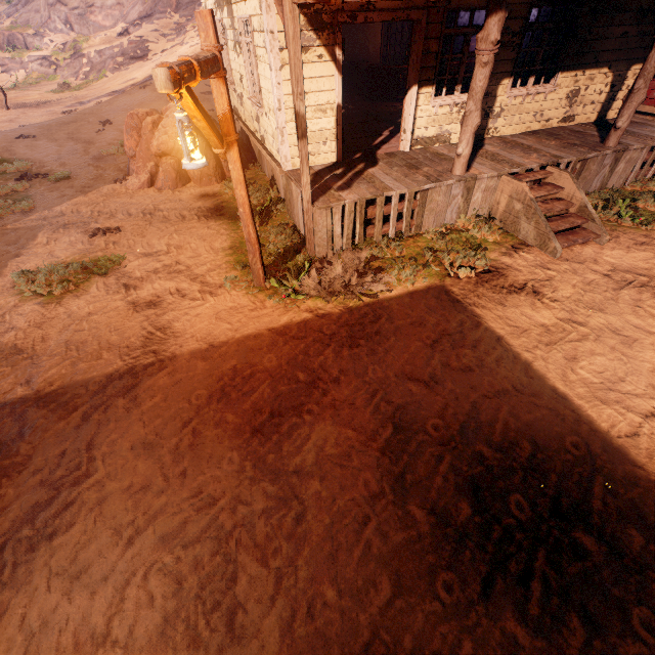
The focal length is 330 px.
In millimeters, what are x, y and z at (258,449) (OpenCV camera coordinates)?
(-733, 1298, 3477)

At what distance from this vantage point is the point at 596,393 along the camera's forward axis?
12.6 ft

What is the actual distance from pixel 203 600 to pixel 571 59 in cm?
1167

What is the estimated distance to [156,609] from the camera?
8.39 ft

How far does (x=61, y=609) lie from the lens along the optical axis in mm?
2564

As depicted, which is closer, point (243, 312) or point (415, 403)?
point (415, 403)

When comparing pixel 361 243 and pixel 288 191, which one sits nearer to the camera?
pixel 361 243

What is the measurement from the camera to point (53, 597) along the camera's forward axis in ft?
8.59

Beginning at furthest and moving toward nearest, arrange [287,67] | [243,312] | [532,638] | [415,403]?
1. [287,67]
2. [243,312]
3. [415,403]
4. [532,638]

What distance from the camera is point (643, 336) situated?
4461mm

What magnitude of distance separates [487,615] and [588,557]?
3.37 ft

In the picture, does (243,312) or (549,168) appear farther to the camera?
(549,168)

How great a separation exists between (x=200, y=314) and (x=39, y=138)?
1484cm

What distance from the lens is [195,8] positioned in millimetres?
24359

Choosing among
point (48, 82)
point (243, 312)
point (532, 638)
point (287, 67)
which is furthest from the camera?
point (48, 82)

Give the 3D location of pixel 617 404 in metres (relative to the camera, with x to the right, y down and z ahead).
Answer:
(3.30, 0.88, 3.73)

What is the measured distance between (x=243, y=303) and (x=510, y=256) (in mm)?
4884

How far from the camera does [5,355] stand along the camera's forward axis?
4617 millimetres

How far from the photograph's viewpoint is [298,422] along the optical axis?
3.70 metres

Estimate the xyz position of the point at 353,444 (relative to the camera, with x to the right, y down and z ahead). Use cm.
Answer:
(28, 125, 349)

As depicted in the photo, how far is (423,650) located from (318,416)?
2.07m

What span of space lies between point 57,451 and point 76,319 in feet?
7.88

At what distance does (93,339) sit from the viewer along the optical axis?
4797mm
